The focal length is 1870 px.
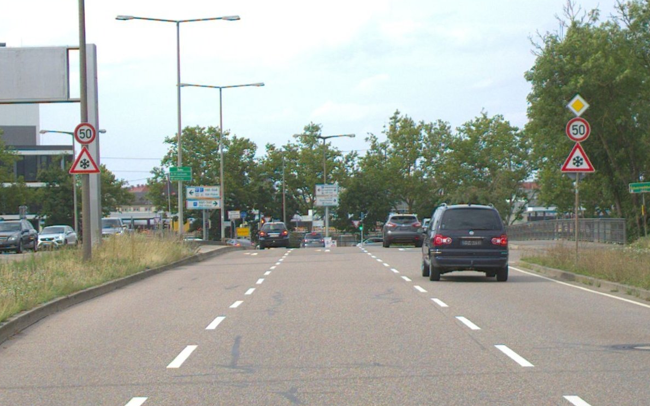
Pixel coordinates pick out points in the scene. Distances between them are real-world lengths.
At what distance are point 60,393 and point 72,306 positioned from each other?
1369cm

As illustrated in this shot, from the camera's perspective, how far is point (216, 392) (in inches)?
624

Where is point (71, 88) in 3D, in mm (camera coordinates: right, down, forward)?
(-8202, -3677, 60567)

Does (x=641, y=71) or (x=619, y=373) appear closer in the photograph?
(x=619, y=373)

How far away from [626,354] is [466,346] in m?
2.01

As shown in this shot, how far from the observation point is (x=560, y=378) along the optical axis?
1699cm

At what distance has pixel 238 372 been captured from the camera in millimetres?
17829

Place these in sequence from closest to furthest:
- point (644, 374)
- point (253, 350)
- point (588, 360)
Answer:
point (644, 374) < point (588, 360) < point (253, 350)

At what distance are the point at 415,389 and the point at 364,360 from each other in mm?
3167

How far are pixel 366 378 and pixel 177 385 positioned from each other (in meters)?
1.84

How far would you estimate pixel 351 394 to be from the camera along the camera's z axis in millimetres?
15699

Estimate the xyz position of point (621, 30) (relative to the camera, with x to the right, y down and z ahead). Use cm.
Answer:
(1170, -677, 7398)

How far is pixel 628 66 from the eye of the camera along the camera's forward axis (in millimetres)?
72107

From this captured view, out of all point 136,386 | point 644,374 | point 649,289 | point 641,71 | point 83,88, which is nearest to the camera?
point 136,386

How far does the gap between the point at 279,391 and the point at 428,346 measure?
5.55 m

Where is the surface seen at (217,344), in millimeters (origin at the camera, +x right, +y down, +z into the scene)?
(-1237, 1610, 21438)

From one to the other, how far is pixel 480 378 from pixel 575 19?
6288 centimetres

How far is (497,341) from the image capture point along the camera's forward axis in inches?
861

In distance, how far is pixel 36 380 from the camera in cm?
1703

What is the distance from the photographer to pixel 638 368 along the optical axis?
60.2 feet

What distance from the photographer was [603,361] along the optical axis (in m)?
19.2

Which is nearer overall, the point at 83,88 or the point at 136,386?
the point at 136,386

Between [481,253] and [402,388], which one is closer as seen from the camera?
[402,388]
